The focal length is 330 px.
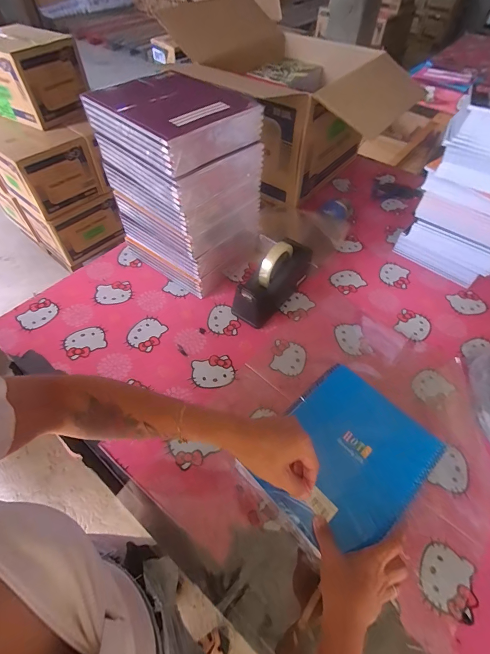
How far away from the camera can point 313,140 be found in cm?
82.0

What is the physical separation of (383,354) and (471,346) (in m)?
0.20

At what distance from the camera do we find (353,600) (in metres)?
0.35

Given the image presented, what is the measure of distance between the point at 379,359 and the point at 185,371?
395 mm

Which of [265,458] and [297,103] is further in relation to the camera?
[297,103]

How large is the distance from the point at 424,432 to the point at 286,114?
2.500 ft

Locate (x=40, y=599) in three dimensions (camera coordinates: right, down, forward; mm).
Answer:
(-134, 178, 213)

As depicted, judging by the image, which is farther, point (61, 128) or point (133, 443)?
point (61, 128)

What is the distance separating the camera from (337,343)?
27.28 inches

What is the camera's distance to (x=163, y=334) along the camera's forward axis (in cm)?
69.8

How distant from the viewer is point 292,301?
0.76 m

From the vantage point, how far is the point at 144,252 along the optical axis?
0.82 metres

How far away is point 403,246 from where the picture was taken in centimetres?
84.5

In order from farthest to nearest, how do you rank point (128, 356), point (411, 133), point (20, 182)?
1. point (411, 133)
2. point (20, 182)
3. point (128, 356)

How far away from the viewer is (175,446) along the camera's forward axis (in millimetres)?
558

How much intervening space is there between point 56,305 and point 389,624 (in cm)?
82.7

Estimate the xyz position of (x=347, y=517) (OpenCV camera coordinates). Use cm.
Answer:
(14.1, 26.1, 45.0)

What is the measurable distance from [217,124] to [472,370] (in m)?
0.64

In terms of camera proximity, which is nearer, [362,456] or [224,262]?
[362,456]

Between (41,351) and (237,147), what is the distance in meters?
0.55

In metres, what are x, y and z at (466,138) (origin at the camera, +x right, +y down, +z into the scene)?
(0.407, -0.346, 0.601)

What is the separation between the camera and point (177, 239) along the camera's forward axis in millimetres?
662

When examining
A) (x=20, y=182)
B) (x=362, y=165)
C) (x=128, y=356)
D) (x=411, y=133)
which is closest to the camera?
(x=128, y=356)
